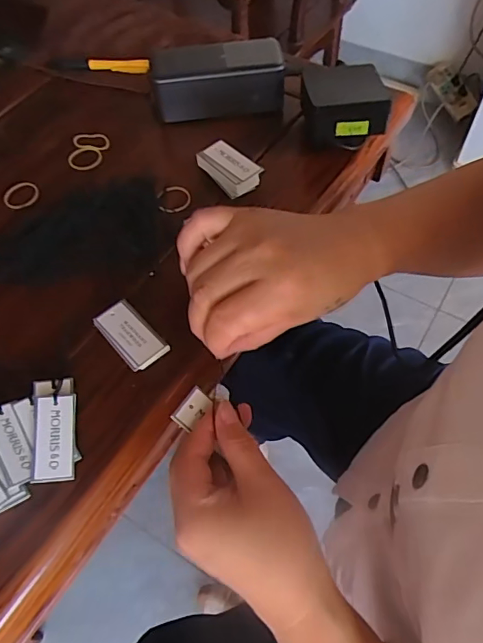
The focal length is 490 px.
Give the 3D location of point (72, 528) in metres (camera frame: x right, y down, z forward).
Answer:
(-0.107, 0.131, 0.304)

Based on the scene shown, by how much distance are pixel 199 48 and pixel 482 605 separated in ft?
1.62

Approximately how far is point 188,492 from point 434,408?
0.14 m

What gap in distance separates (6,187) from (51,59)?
0.19 m

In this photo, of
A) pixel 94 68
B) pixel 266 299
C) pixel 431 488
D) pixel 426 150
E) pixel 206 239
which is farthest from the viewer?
pixel 426 150

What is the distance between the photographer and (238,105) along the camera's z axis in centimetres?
49.7

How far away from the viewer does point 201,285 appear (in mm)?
273

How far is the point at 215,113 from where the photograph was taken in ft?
1.65

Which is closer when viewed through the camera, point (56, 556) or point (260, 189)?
point (56, 556)

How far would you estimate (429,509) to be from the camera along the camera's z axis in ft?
0.73

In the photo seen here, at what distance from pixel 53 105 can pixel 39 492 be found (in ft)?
1.38

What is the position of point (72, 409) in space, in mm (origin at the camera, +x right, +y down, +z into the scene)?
(-115, 60, 330)

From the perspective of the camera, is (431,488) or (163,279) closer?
(431,488)

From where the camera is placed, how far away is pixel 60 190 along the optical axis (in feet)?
1.52

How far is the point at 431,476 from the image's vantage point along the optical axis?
23.0cm

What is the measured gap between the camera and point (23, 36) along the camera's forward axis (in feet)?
2.18

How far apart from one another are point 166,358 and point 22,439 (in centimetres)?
11.0

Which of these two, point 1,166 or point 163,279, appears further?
point 1,166

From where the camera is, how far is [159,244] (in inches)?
16.29

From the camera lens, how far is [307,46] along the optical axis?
115.1 cm

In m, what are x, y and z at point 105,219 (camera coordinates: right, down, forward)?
(-0.116, -0.088, 0.419)

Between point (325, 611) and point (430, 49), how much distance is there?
1901 millimetres

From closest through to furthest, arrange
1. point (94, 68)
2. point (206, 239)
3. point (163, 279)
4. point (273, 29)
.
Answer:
point (206, 239)
point (163, 279)
point (94, 68)
point (273, 29)
